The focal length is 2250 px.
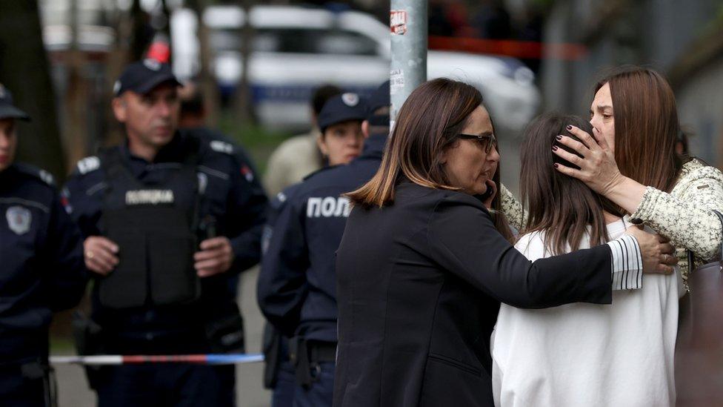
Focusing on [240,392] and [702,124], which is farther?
[702,124]

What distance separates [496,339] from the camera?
21.3 ft

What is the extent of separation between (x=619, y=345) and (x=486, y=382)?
1.40 ft

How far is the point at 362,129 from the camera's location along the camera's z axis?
419 inches

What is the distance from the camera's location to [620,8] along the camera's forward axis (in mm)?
34094

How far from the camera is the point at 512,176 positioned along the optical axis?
100ft

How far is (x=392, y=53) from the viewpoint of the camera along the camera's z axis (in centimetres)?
786

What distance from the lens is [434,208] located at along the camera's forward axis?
6.38m

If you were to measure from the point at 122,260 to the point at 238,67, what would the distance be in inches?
1105

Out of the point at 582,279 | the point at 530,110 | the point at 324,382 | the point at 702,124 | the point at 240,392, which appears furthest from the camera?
the point at 530,110

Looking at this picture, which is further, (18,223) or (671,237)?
(18,223)

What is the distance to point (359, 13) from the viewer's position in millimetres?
42156

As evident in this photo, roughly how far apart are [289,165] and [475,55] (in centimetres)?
2502

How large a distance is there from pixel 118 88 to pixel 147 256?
48.9 inches

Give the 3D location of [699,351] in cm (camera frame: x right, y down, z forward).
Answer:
(95, 41, 630)

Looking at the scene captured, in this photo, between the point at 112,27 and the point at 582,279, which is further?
the point at 112,27

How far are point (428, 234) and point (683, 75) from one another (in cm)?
1810

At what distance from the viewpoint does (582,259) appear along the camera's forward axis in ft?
20.3

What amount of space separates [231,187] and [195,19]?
19.0m

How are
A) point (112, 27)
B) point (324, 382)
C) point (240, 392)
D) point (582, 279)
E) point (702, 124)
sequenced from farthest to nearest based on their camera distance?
point (112, 27), point (702, 124), point (240, 392), point (324, 382), point (582, 279)

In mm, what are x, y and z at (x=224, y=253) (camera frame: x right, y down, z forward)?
(-675, 244, 11070)

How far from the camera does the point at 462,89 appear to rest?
22.0ft

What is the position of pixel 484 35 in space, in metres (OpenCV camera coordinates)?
(2.45, -3.34, 44.75)
